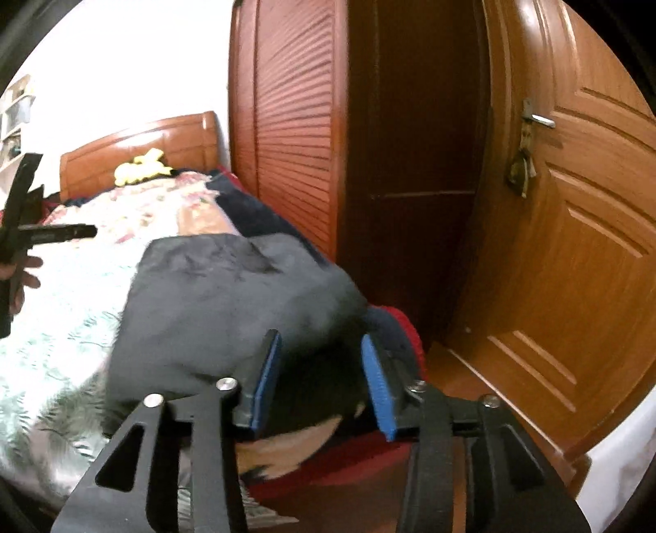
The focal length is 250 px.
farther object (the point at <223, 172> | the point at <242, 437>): the point at <223, 172>
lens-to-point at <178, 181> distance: 1.45 metres
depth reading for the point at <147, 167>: 1.42 metres
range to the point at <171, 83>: 1.36 metres
